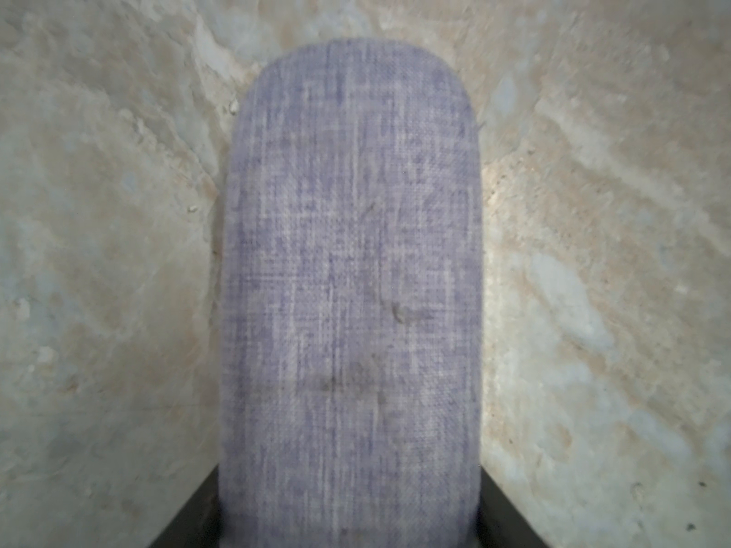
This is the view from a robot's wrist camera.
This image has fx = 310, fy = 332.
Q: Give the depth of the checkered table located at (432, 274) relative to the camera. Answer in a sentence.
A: There isn't a checkered table in this view.
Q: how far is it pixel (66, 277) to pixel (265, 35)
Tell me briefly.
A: Straight line: 3.9 inches.
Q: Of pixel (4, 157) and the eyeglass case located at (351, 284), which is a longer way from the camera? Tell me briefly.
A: Probably pixel (4, 157).
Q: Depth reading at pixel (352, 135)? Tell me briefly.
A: About 2.9 inches.
